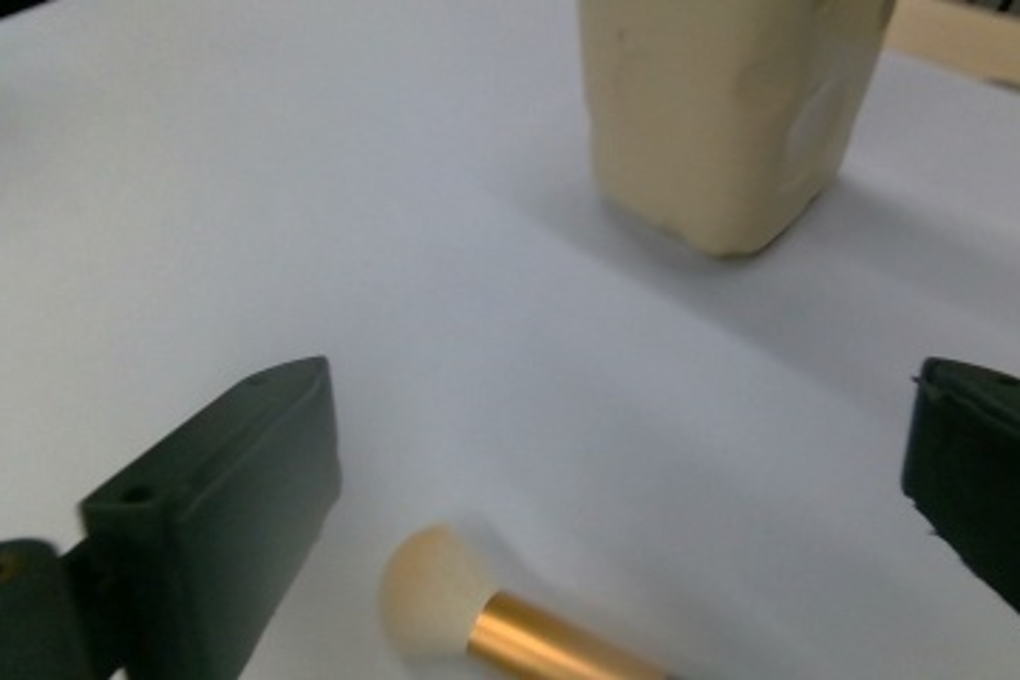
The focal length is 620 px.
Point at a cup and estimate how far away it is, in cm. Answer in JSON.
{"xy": [732, 114], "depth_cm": 17.6}
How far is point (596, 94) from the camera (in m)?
0.212
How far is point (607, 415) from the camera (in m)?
0.200
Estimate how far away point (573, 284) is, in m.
0.233
